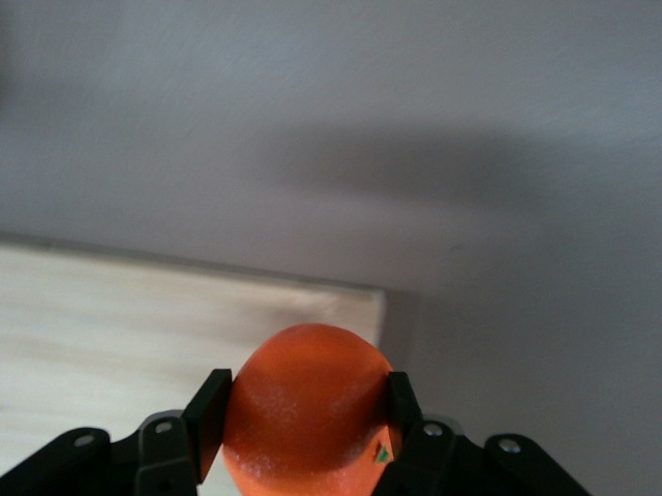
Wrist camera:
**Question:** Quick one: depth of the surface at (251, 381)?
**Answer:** 14.1cm

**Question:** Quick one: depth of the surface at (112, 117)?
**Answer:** 19.8cm

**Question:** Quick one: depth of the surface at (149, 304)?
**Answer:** 21.6cm

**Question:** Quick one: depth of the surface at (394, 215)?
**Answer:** 21.1cm

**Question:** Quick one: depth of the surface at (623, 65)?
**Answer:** 18.6cm

